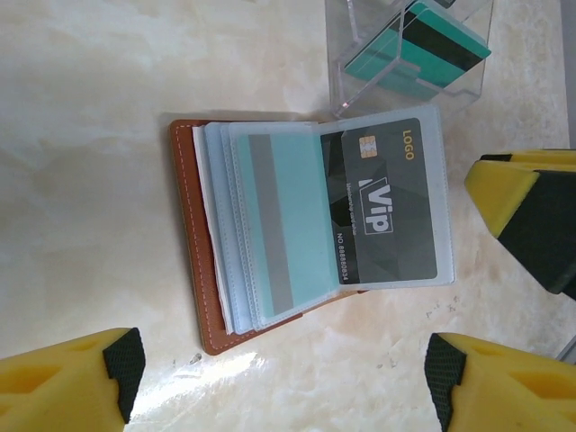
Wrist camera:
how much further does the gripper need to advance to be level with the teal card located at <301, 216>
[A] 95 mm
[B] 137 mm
A
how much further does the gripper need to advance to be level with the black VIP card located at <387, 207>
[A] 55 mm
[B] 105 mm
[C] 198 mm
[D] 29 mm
B
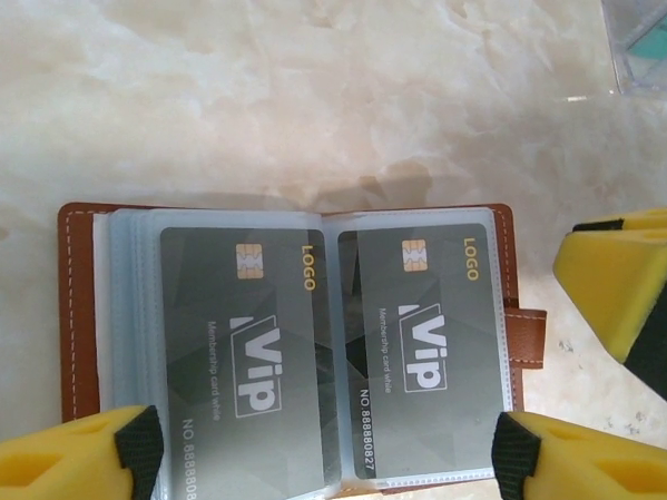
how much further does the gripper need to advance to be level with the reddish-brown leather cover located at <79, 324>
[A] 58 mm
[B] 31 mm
B
